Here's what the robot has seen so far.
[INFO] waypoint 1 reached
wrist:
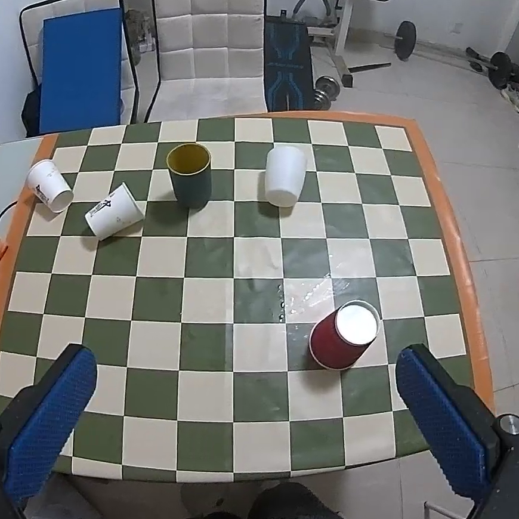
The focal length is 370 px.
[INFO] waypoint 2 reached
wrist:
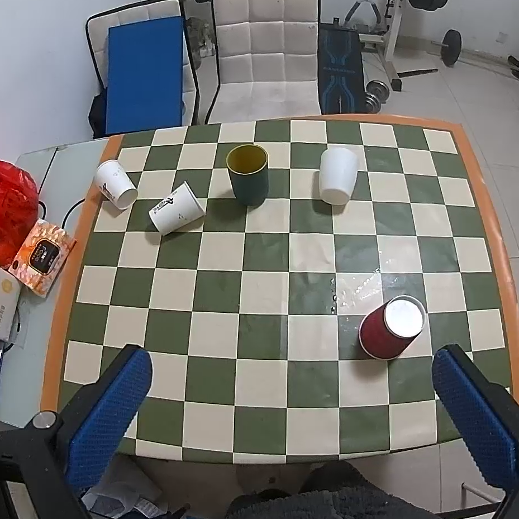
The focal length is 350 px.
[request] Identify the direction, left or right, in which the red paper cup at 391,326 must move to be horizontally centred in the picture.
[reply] Left
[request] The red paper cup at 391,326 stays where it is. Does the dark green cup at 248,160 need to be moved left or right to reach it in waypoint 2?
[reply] Right
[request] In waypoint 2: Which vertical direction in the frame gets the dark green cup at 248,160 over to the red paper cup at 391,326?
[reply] Down
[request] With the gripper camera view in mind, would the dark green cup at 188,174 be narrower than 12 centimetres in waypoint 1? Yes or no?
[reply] Yes
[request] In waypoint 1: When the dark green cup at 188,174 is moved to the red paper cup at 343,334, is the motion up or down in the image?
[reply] Down
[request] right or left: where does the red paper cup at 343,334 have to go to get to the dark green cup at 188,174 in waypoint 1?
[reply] Left
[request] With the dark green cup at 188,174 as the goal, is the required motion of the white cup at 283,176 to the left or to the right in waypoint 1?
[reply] Left
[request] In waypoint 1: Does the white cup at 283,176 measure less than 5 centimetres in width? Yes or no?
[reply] No
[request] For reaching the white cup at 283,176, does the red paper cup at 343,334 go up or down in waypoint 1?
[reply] Up
